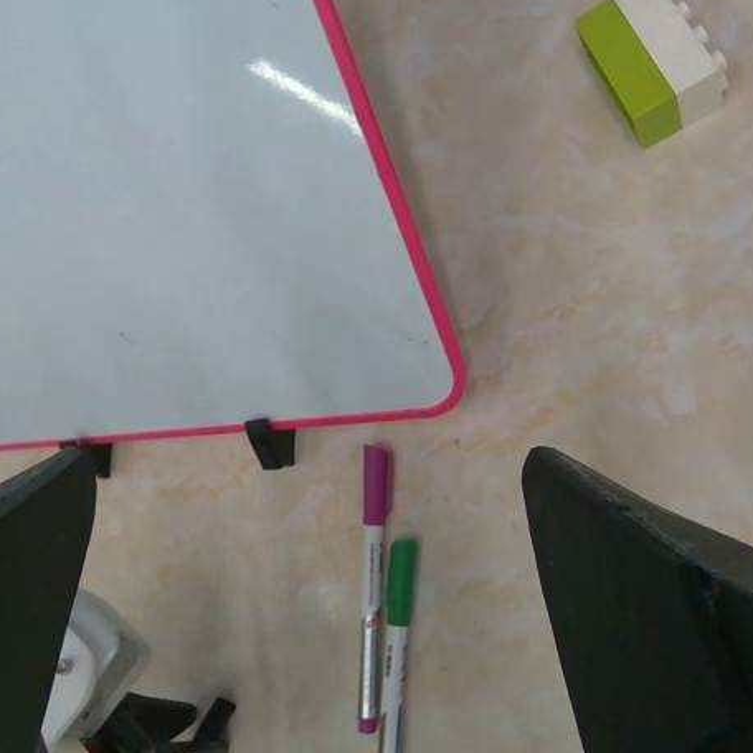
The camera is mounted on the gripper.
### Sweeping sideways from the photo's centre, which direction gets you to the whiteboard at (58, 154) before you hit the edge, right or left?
left

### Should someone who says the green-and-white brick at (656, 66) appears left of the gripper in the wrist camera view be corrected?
yes

